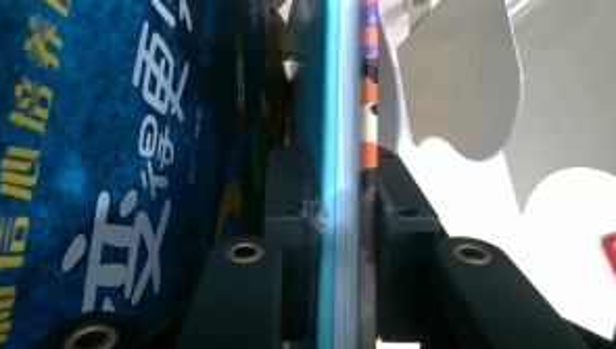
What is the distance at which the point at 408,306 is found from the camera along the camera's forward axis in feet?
0.261

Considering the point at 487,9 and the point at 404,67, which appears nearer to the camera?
the point at 487,9

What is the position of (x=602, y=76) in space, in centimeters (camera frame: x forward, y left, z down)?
(26.2, -16.8, -5.6)

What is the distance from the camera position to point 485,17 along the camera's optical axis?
22.8cm

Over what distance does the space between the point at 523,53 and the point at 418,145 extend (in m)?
0.096

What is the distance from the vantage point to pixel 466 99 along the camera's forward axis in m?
0.262

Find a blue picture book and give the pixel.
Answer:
[38,138]

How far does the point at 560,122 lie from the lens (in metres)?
0.299

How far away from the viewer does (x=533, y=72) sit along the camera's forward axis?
0.314 m

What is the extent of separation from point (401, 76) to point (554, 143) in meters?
0.116

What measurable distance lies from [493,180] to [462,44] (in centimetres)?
14.3

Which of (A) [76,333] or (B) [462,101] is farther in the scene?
(B) [462,101]

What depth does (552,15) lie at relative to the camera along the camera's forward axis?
0.284 meters

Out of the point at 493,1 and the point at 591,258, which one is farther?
the point at 591,258

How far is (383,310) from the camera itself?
79 mm

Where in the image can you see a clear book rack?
(566, 76)

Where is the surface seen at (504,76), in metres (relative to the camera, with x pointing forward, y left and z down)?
(0.223, -0.096, -0.048)

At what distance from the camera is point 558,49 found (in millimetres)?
288

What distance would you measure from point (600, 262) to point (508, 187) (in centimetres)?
9.2
